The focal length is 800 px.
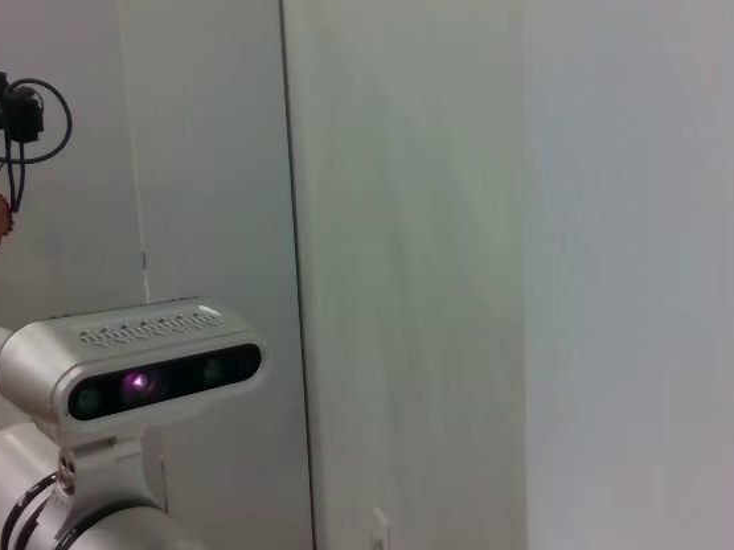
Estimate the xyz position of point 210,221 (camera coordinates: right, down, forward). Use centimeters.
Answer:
(-39.8, -13.7, 206.3)

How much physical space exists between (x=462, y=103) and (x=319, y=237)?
0.77 meters

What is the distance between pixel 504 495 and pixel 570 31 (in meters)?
0.77

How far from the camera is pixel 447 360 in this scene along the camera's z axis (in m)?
1.34

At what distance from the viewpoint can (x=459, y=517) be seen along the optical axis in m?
1.36

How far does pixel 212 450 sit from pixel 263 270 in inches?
20.27

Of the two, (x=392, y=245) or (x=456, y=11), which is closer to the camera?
(x=456, y=11)

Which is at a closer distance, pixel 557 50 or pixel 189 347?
pixel 189 347

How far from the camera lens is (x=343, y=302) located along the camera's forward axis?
5.948 ft

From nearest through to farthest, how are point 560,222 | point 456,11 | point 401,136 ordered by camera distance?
point 560,222, point 456,11, point 401,136

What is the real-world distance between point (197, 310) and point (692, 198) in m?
0.38

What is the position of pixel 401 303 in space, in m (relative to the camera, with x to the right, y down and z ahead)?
(0.065, 0.053, 1.498)

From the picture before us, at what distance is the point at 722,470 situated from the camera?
1.747ft

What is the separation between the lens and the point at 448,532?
140.4cm

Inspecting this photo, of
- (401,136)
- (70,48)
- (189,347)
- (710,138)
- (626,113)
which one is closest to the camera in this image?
(189,347)

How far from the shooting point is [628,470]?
2.051 feet

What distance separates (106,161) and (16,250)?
1.006 feet

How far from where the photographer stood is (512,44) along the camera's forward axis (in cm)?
107.0

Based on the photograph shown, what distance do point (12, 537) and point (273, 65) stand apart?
6.065ft

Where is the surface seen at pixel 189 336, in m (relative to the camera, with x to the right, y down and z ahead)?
(-0.057, 0.020, 0.260)

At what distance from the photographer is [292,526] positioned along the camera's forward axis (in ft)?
7.43

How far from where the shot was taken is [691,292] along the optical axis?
543 millimetres
